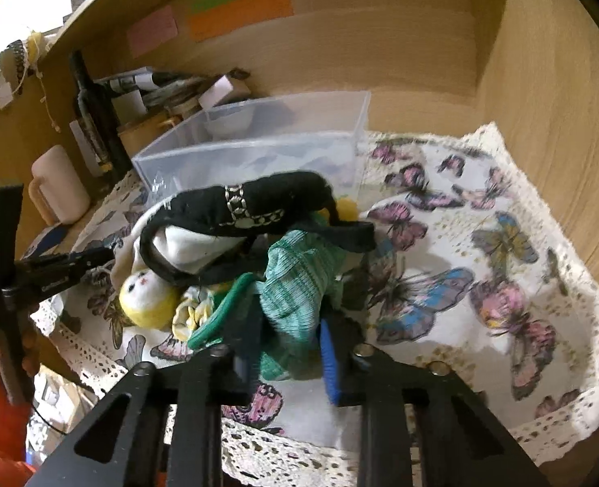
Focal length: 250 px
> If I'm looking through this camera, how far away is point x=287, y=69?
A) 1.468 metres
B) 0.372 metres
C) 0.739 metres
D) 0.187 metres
B) 0.372 metres
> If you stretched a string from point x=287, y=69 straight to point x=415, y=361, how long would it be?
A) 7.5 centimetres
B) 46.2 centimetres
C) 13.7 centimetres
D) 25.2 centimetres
B) 46.2 centimetres
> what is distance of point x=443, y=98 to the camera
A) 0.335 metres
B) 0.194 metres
A) 0.335 metres
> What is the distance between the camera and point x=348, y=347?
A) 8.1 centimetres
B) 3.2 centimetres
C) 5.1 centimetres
A) 8.1 centimetres
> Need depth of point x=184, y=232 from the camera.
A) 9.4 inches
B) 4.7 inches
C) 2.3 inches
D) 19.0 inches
B) 4.7 inches
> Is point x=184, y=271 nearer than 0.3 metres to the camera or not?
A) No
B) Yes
B) Yes
